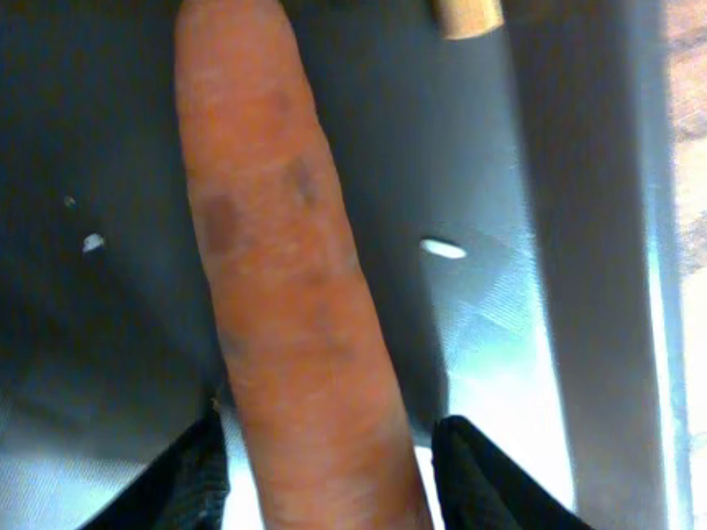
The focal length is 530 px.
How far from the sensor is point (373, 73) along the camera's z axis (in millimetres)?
80

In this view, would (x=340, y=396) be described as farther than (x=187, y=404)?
No

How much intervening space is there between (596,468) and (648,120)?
0.068 metres

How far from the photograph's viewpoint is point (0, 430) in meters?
0.092

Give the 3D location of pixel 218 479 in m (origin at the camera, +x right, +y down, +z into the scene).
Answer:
(-0.023, 0.036, 0.090)

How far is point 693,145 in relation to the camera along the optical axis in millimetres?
92

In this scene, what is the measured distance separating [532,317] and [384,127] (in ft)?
0.142

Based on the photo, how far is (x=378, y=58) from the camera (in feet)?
0.260

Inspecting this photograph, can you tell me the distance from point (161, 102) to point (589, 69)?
66 millimetres

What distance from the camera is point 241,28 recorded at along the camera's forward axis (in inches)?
2.71

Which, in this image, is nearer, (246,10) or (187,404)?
(246,10)

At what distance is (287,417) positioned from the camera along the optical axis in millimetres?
73

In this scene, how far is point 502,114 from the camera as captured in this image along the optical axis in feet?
0.275

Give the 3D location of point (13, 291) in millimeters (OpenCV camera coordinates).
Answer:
(-55, 4, 84)

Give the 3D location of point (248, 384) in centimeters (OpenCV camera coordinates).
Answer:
(-1.5, 1.7, 7.6)

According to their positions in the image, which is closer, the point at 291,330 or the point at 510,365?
the point at 291,330

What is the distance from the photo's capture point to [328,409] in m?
0.073

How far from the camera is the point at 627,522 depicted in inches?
4.54

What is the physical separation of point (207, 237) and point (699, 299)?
0.298 ft

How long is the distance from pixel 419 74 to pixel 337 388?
0.157 ft
